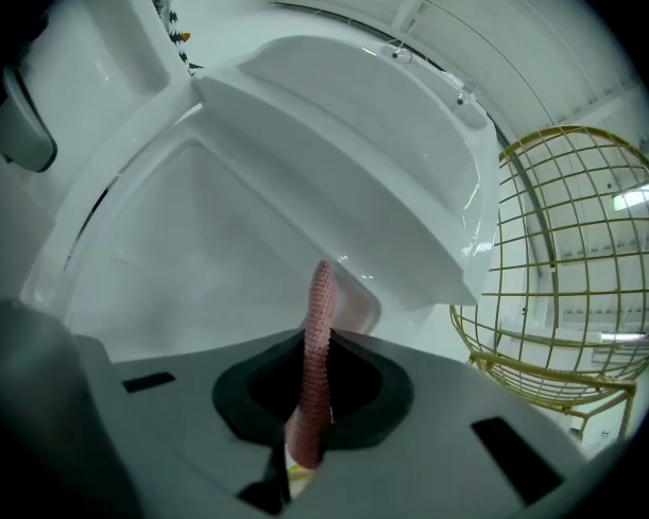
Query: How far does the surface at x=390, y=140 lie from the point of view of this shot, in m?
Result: 0.068 metres
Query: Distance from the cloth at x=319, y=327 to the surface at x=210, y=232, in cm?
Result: 23.6 centimetres
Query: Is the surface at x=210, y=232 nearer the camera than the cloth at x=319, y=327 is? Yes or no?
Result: no
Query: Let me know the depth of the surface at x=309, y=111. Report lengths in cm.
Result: 6.7 centimetres
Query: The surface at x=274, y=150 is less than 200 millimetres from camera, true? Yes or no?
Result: yes
